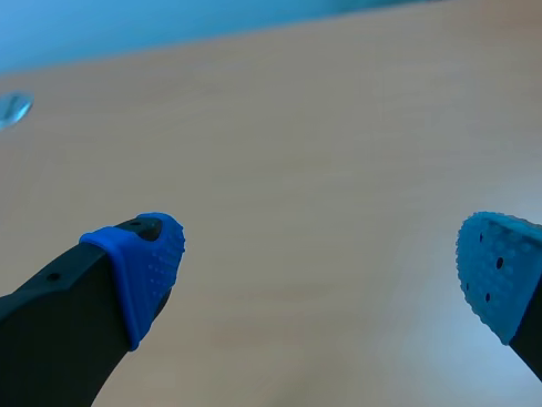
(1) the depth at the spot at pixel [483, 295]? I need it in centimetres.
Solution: ~11.1 centimetres.
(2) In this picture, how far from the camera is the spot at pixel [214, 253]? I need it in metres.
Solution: ~0.349 metres.
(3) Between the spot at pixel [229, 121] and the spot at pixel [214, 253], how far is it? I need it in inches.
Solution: ~6.6 inches.
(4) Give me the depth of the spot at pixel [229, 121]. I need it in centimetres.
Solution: ~46.1 centimetres.
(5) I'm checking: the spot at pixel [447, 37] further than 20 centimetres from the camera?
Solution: Yes.
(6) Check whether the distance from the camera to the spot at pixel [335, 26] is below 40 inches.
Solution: Yes.
